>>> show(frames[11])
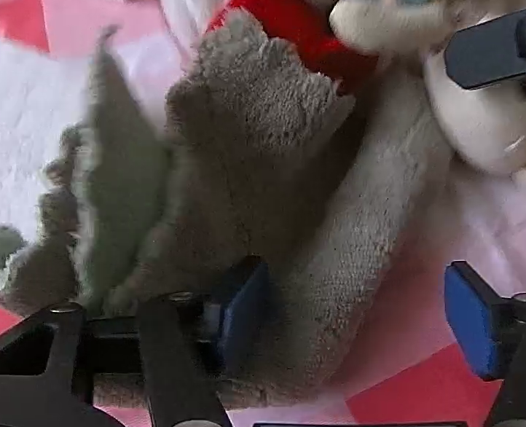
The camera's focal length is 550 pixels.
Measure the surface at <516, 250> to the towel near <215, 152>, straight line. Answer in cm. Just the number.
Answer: 11.8
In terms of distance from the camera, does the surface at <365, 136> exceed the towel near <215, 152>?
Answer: Yes
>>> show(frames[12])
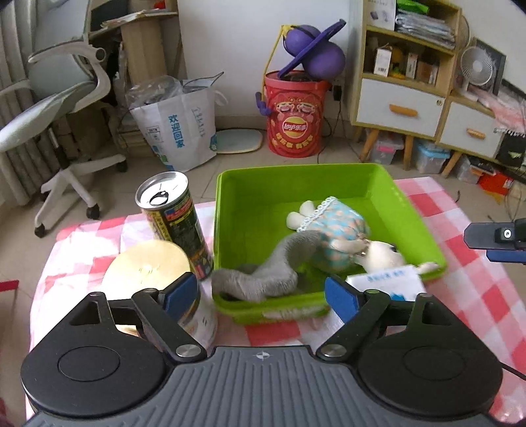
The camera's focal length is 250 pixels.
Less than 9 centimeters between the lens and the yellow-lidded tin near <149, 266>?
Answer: No
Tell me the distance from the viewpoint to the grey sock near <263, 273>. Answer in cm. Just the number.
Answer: 21.5
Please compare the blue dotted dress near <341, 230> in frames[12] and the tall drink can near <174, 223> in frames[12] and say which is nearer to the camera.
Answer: tall drink can
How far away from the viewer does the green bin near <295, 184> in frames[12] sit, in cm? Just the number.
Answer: 36.4
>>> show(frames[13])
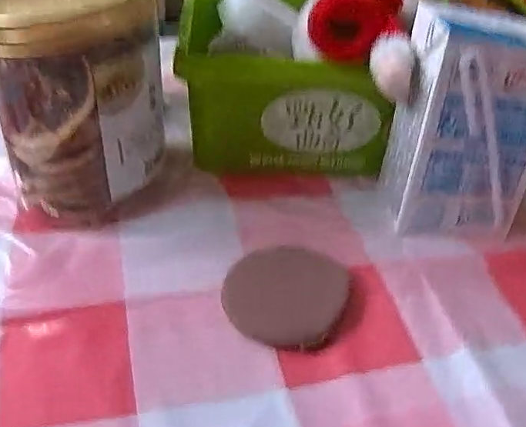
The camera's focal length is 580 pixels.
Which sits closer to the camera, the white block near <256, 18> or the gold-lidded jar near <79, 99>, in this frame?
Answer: gold-lidded jar
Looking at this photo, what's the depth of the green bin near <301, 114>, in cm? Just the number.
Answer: 28.7
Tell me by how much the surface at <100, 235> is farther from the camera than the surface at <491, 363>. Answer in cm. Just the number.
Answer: 5.5
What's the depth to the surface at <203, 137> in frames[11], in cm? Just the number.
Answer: 14.8
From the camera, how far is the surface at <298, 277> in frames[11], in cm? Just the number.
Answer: 16.5
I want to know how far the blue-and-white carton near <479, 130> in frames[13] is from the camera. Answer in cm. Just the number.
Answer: 24.3
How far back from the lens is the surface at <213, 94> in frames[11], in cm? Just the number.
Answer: 15.1
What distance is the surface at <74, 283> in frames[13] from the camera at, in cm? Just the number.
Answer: 24.2
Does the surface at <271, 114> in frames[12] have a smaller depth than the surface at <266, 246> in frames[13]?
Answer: No
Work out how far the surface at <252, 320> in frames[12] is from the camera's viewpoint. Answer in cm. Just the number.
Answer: 24.1
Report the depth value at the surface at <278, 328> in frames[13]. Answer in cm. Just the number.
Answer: 22.0
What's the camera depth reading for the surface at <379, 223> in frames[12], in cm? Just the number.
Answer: 34.8
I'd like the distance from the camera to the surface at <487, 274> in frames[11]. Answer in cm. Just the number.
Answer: 18.4
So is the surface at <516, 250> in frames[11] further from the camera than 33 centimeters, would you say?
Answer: No
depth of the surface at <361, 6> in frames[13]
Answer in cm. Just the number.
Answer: 25.9
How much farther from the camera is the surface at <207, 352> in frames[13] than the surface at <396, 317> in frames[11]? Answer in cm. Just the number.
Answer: 3.8
